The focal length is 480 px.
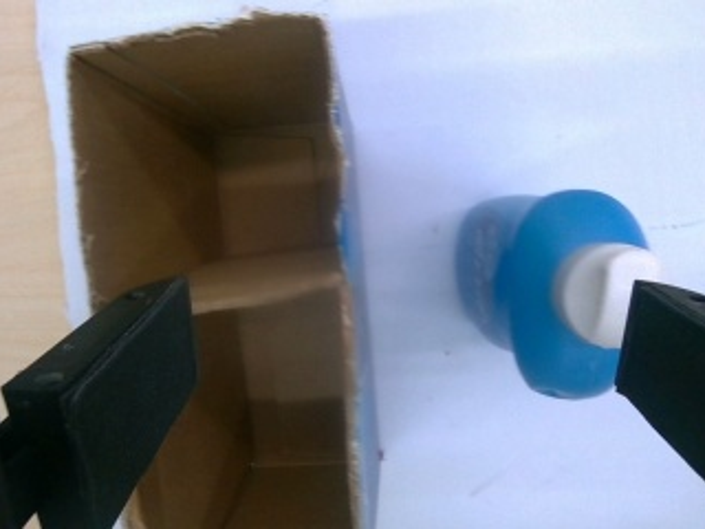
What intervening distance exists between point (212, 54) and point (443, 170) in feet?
0.619

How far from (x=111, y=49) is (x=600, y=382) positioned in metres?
0.223

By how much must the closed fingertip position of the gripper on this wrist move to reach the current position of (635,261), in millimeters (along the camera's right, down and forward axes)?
(79, -9, 37)

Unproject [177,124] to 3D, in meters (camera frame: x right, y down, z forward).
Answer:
(-0.099, -0.080, 0.272)

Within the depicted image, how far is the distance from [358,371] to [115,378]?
128mm

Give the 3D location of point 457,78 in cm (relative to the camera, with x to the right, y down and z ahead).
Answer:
(7.3, -13.0, 33.3)

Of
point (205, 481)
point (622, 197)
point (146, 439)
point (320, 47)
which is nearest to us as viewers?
point (146, 439)

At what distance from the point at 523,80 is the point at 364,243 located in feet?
0.518

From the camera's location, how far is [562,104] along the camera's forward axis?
0.328 metres

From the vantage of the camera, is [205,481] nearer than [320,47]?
No

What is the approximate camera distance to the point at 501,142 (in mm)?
332

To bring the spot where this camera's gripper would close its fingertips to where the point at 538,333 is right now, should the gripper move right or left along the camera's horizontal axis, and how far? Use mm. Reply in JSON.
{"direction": "right", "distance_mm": 60}

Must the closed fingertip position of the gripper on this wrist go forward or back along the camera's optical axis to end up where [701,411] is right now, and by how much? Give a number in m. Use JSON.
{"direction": "back", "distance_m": 0.037}

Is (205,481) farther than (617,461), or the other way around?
(617,461)

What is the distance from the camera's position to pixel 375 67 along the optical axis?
0.337m

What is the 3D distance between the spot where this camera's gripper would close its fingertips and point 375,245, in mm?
230

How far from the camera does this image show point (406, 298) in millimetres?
343

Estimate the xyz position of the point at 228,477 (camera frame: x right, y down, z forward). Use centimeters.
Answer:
(-7.6, 13.1, 29.3)

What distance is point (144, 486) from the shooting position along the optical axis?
19.8 cm

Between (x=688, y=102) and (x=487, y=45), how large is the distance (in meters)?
0.142

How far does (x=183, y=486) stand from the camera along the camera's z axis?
0.772 feet

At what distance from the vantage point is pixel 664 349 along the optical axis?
0.279ft

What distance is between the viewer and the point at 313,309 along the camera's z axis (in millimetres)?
344

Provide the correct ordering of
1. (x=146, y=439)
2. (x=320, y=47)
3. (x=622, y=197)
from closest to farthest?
(x=146, y=439), (x=320, y=47), (x=622, y=197)

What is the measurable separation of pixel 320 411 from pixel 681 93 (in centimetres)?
33.5

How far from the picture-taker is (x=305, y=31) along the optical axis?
18.1 cm

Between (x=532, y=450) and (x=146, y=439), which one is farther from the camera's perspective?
(x=532, y=450)
